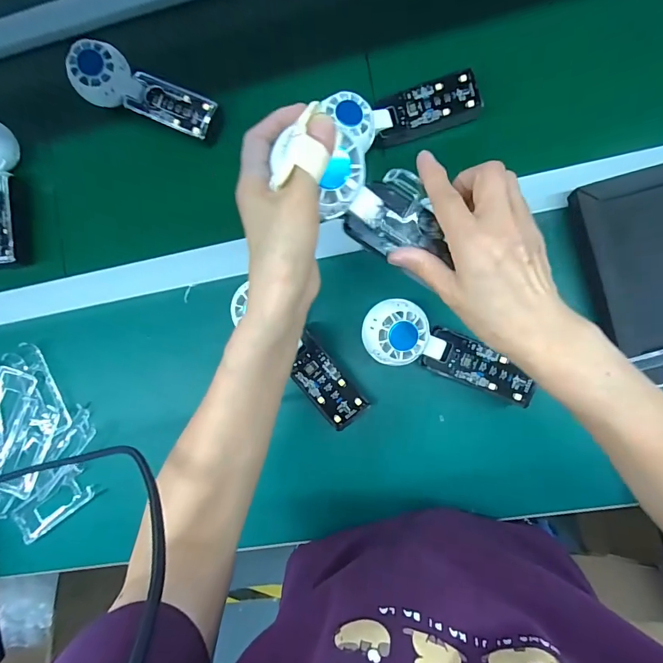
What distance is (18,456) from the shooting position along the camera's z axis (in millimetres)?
468

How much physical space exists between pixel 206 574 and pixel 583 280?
41.4cm

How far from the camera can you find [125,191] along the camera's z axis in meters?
0.581

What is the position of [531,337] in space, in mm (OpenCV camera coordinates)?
(120, 4, 245)

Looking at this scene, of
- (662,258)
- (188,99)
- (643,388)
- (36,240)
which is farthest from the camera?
(36,240)

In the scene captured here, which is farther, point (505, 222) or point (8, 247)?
point (8, 247)

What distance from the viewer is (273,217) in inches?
9.41

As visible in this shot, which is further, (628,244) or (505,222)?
(628,244)

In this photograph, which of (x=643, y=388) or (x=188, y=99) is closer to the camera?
(x=643, y=388)

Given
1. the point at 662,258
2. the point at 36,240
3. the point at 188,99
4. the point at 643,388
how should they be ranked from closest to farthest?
the point at 643,388
the point at 662,258
the point at 188,99
the point at 36,240

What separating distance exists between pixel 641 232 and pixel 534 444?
224mm

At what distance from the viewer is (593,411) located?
239 mm

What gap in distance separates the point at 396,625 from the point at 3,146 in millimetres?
614

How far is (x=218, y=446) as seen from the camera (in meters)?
0.262

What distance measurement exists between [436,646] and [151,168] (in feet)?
2.159

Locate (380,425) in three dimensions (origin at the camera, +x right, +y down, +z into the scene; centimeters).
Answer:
(5.3, 10.3, 44.4)

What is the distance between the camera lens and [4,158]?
1.565 ft

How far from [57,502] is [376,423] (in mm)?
394

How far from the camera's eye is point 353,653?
169 millimetres

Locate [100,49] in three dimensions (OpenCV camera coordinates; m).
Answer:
(-0.247, -0.300, 0.433)

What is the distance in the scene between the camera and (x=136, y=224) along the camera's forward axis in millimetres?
598

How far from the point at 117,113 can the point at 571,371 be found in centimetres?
66.5

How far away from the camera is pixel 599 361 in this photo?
24.0 cm
